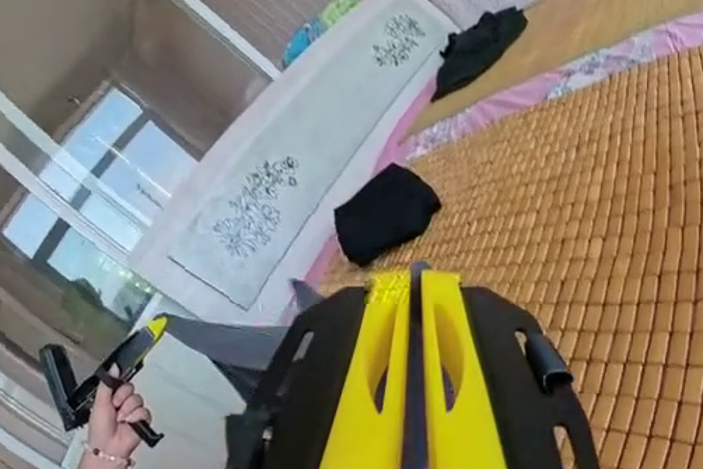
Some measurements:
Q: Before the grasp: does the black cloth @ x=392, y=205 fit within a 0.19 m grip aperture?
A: nope
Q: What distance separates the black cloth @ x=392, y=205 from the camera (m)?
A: I'd say 0.966 m.
